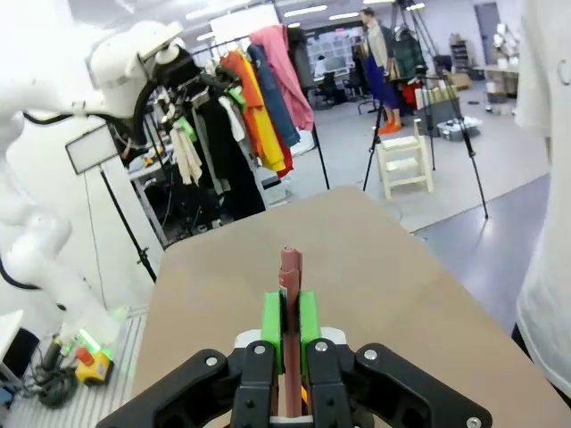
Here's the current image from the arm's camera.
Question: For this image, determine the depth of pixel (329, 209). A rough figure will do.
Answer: 0.85 m from the camera.

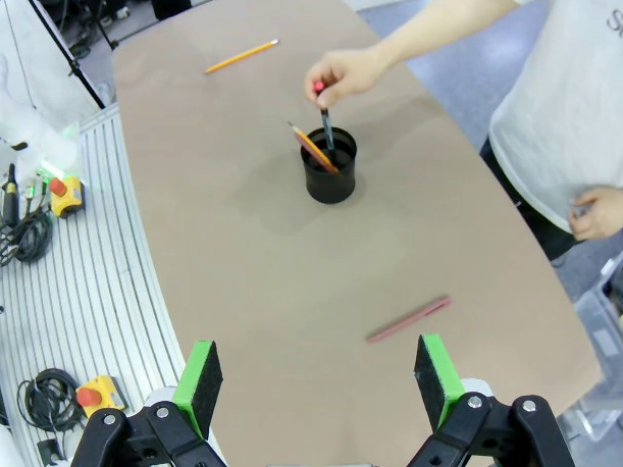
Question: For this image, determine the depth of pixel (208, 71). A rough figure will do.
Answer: 0.75 m from the camera.

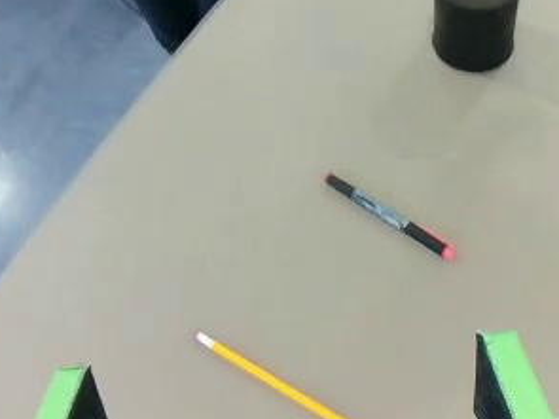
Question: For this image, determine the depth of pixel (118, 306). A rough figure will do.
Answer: 0.61 m from the camera.

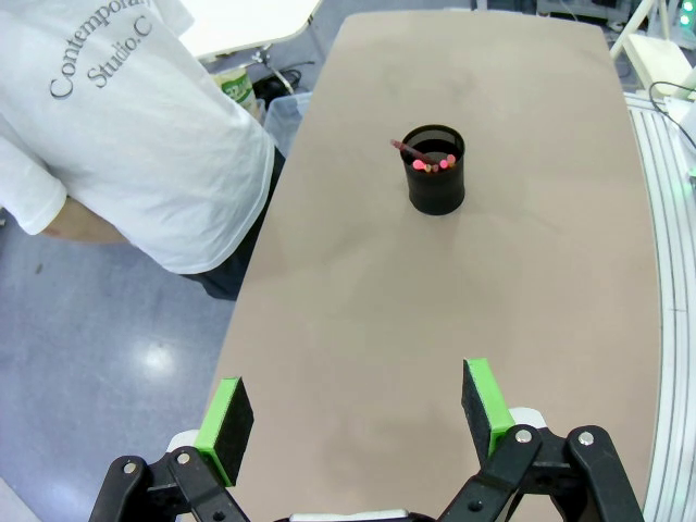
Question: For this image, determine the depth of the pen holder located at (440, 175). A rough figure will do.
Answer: 0.46 m from the camera.

